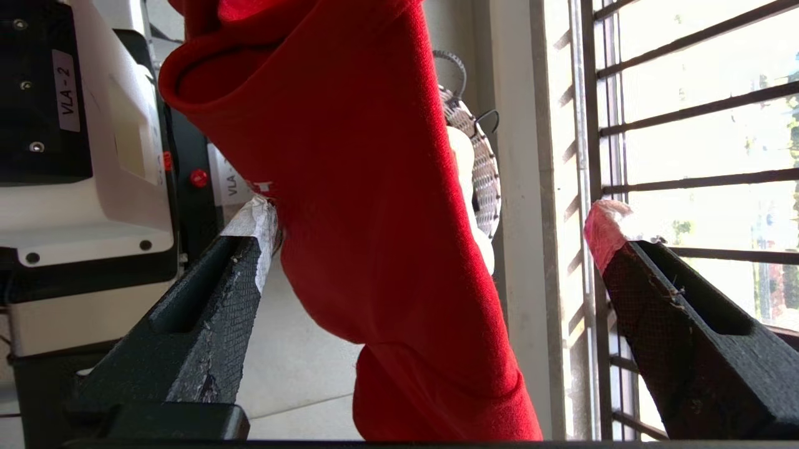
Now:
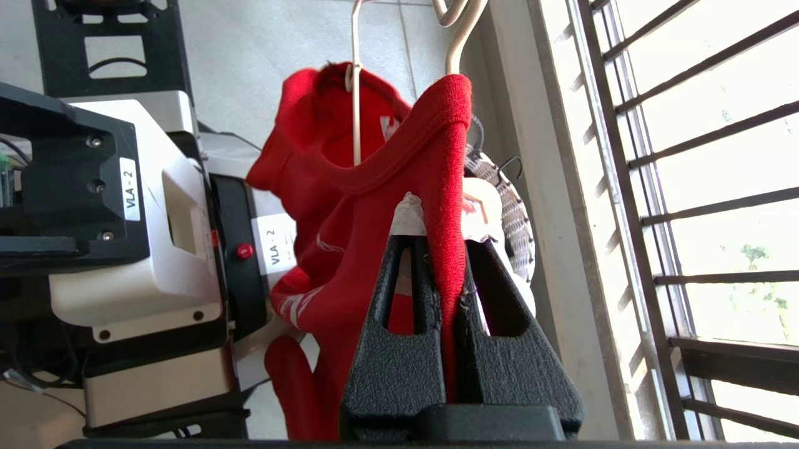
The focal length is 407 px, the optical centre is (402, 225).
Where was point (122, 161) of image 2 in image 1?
[55, 53]
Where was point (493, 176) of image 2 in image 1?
[469, 127]
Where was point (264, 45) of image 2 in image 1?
out of view
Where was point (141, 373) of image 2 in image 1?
[78, 302]
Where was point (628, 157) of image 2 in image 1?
[601, 124]
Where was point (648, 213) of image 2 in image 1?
[610, 182]
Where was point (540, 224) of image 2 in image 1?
[506, 181]
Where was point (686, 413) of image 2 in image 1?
[612, 368]
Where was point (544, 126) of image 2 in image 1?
[524, 82]
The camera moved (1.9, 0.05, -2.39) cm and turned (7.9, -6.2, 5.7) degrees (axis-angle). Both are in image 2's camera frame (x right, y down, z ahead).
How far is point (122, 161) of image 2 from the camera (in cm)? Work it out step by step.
Match in image 1: (55, 53)
Lens distortion: small
Corrected for the turn = (55, 53) rotated by (-7.9, 6.2, -5.7) degrees = (126, 155)
Shift in y = 155 - 161 = -6 px, too small to triangulate
Depth by eye ≈ 25.6 cm
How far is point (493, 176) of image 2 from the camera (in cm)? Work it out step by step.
Match in image 1: (469, 127)
Lens distortion: small
Corrected for the turn = (469, 127) rotated by (-7.9, 6.2, -5.7) degrees = (506, 175)
Shift in x = 506 - 493 = 13 px
Pixels from centre = 506 - 402 = 104 px
Depth = (focal length × move right - pixels from centre × move ahead) / shift = (407 × 1.9 - 104 × (-2.39)) / 13 = (773.3 - (-248.56)) / 13 = 1021.86 / 13 = 78.6 cm
